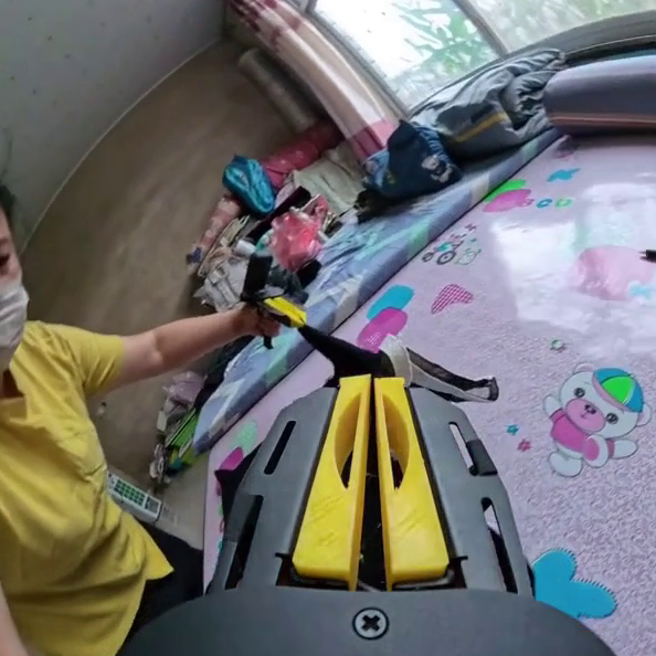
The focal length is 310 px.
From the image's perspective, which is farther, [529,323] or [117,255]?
[117,255]

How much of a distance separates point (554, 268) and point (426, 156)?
0.724m

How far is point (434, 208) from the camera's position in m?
0.906

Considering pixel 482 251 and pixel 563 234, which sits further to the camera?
pixel 482 251

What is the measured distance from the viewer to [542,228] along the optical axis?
55.2cm

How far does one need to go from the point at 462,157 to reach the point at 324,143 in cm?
170.5

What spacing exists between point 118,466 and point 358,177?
373.6cm

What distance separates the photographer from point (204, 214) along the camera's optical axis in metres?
2.720

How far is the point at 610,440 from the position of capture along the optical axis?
0.722 ft

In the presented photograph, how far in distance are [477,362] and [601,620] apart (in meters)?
0.363

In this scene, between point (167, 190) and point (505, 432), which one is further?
point (167, 190)

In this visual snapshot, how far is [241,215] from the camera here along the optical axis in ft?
8.045

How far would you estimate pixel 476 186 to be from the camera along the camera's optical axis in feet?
2.768

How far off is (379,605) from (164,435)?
364.1 cm

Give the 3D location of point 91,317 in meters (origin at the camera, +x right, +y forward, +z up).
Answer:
(-2.282, 2.610, 0.190)

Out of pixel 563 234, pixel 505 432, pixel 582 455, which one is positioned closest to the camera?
pixel 582 455

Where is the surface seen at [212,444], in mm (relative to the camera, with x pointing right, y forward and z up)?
(-366, 901, -345)

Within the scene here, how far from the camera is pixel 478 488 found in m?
0.064

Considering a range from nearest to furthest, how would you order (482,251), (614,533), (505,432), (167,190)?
1. (614,533)
2. (505,432)
3. (482,251)
4. (167,190)

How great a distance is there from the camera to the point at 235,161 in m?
2.283

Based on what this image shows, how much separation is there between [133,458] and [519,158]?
3.996 metres

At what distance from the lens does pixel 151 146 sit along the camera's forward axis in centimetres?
243.7

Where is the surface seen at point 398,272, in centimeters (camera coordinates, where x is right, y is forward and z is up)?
(18.9, 85.5, 15.7)
